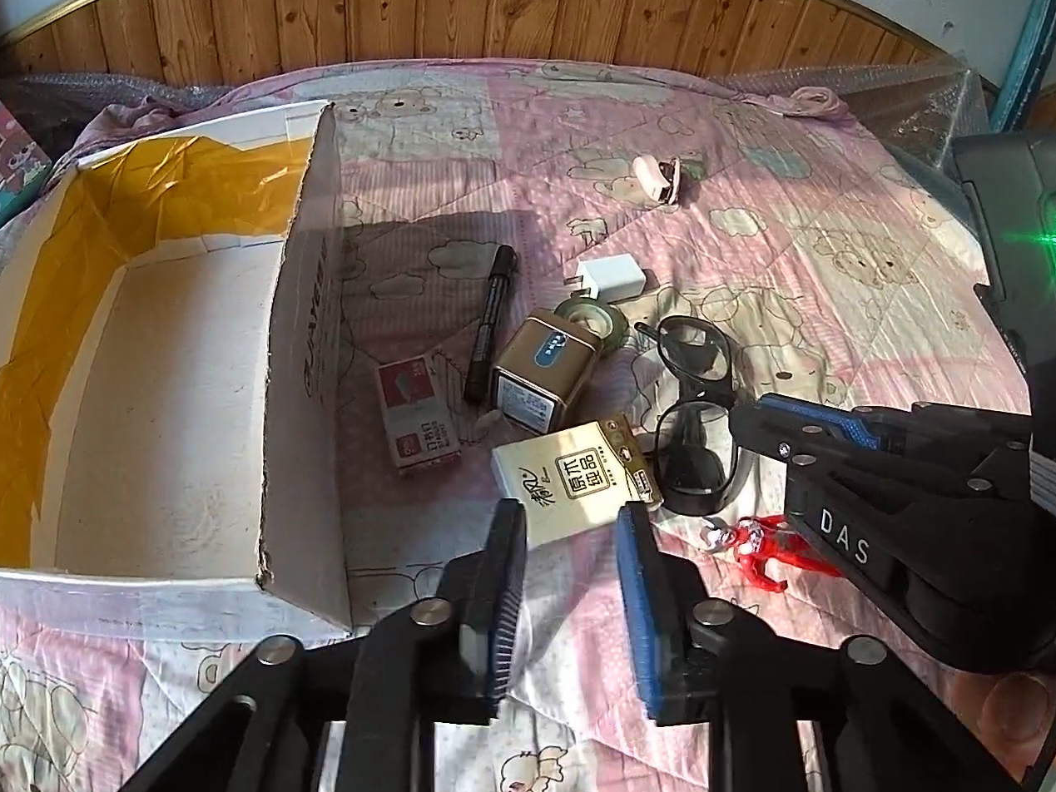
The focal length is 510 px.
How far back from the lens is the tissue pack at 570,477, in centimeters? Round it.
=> It's about 25 centimeters away.
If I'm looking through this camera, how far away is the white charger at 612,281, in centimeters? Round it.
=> Estimated at 37 centimeters.
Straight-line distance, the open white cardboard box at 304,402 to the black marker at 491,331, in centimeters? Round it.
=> Estimated: 15 centimeters.
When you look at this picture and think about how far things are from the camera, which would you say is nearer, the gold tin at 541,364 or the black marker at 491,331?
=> The gold tin is closest.
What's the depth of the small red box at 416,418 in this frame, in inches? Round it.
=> Around 11 inches.
